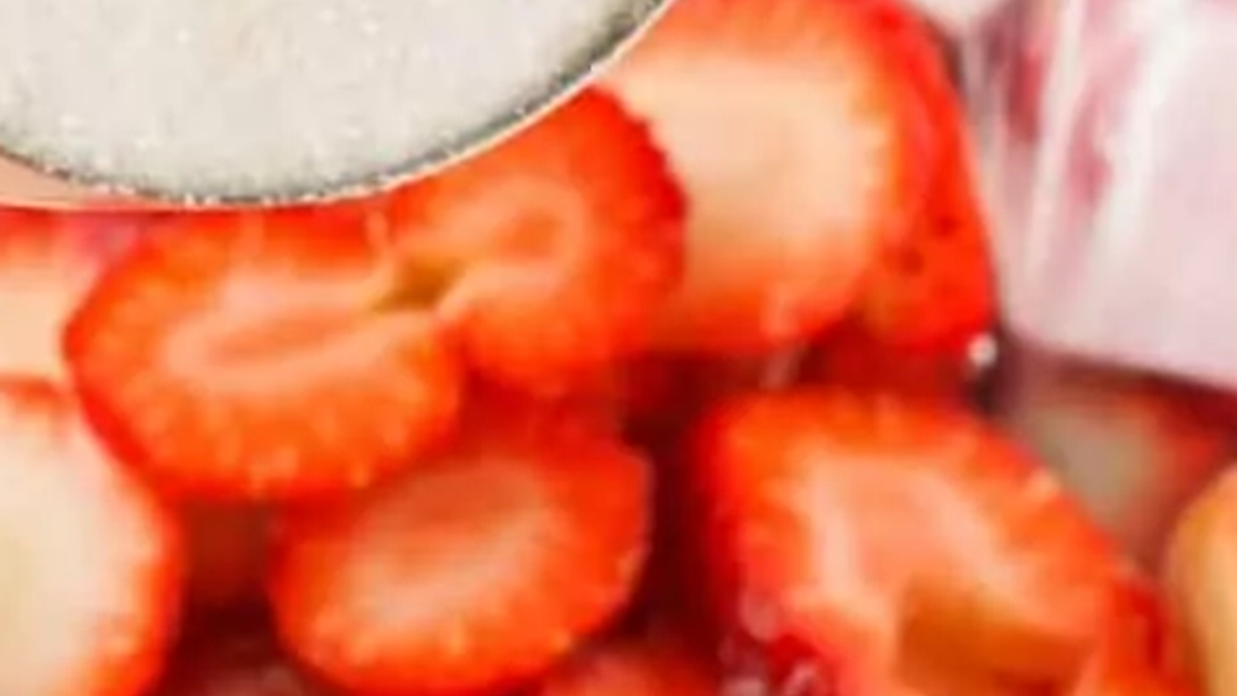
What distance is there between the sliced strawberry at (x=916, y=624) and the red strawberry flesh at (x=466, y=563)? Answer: That's roughly 31 millimeters.
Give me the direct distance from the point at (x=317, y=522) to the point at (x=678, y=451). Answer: Looks like 28 millimeters.
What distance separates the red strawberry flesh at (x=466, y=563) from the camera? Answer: About 521 millimeters from the camera.
